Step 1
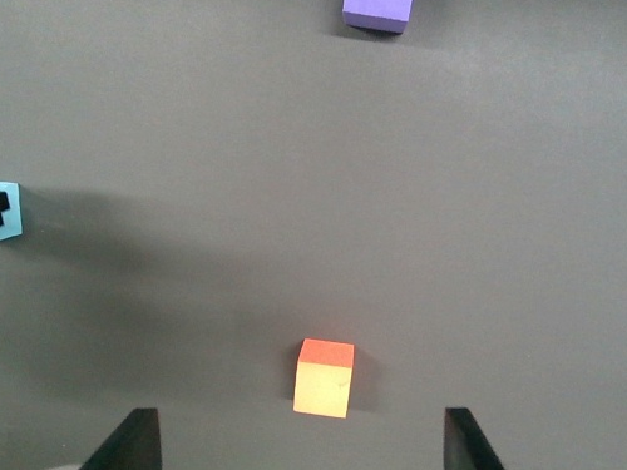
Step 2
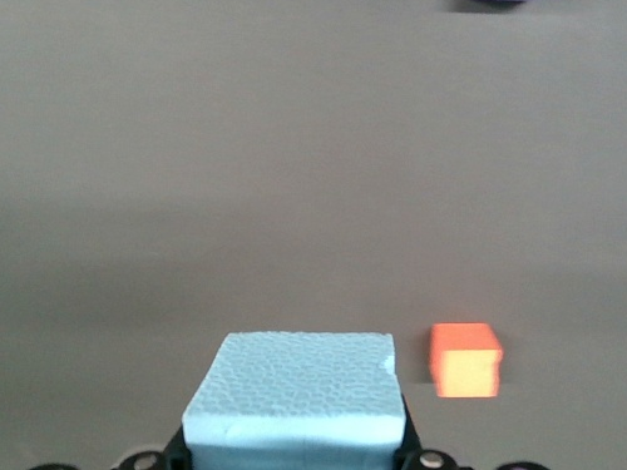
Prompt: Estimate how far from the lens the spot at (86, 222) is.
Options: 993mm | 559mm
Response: 559mm

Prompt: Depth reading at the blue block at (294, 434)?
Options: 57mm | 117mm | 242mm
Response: 117mm

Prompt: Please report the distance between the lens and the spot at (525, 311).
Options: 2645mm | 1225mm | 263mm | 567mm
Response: 567mm

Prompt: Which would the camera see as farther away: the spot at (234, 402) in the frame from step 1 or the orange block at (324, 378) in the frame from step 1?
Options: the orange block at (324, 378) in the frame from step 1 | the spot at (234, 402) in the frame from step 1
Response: the spot at (234, 402) in the frame from step 1

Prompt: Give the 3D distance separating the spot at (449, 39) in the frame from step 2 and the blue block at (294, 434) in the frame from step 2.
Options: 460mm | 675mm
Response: 460mm

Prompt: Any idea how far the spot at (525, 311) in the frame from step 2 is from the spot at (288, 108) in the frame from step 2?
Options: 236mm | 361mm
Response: 361mm

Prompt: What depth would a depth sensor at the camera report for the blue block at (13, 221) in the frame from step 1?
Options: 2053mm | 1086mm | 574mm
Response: 574mm

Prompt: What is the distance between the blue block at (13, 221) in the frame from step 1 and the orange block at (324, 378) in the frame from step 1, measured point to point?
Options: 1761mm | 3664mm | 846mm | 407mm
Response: 407mm

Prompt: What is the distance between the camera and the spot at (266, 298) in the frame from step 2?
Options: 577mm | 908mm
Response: 577mm

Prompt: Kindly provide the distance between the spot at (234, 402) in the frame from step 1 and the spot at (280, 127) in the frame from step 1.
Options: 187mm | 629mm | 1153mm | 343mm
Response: 343mm

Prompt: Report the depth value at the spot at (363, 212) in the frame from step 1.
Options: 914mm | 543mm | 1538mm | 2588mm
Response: 543mm

